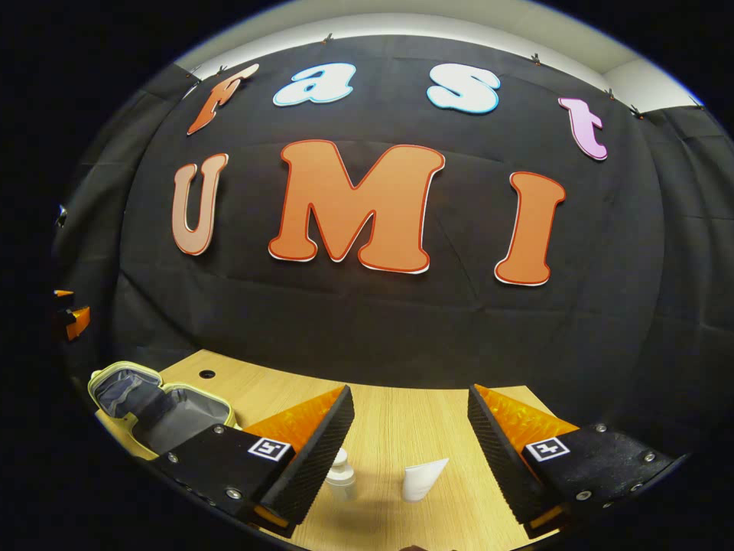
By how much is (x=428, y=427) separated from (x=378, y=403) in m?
0.154

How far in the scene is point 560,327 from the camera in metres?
0.518

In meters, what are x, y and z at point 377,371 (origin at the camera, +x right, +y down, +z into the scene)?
(0.021, 0.291, 0.616)

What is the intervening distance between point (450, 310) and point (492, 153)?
435 mm

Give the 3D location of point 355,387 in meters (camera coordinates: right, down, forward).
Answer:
(-0.044, 0.357, 0.631)

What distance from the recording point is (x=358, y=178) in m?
0.494

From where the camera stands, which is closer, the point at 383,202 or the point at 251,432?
the point at 251,432

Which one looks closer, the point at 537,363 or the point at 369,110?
the point at 369,110

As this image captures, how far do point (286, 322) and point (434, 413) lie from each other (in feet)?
1.510

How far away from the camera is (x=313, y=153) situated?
48.9 centimetres

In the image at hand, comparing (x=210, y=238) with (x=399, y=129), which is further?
(x=210, y=238)

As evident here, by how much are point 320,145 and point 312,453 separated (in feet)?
1.939

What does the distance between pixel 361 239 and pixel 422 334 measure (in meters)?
0.294

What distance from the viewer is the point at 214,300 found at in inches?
24.45

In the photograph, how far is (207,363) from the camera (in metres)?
0.648

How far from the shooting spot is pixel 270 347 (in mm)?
640

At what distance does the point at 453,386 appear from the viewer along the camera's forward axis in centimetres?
60.4

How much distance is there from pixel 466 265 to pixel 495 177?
0.798ft

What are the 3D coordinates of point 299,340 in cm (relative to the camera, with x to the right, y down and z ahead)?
(-18.5, 19.4, 61.9)

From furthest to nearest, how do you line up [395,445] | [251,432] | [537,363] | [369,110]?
[537,363] → [369,110] → [395,445] → [251,432]

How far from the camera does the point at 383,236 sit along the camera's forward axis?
0.518 m

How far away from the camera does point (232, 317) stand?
62.9 cm

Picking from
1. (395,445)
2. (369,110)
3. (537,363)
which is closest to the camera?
(395,445)
